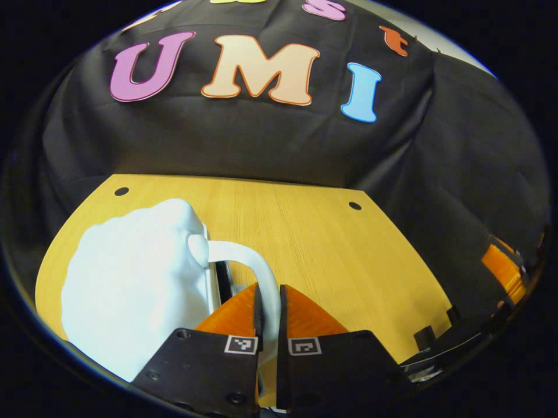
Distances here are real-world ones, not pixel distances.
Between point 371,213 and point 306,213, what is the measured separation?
28.2cm

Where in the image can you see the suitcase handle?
(251, 264)

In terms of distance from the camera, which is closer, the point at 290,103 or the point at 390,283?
the point at 390,283

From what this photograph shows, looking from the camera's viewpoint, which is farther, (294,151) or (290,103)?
(294,151)

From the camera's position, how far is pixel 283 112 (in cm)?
51.3

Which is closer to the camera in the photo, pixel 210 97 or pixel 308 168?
pixel 210 97

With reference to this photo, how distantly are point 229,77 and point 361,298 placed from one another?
0.730 m

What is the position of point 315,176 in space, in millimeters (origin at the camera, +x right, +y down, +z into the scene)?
(147, -146, 721)

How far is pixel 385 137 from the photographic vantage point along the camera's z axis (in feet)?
2.078

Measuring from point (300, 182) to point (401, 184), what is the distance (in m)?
0.497

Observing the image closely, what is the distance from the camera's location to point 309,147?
62.1 cm

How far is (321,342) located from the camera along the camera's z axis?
6.2 cm

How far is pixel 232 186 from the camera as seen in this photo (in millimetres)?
614

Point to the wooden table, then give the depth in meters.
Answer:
(321, 255), 0.424 meters

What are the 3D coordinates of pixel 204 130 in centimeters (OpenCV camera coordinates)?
(-23.3, -28.1, 50.5)

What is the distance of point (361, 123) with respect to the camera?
22.68 inches

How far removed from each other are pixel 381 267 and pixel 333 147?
0.493 metres

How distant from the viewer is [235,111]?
48.3 centimetres

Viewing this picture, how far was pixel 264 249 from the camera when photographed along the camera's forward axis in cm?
40.6
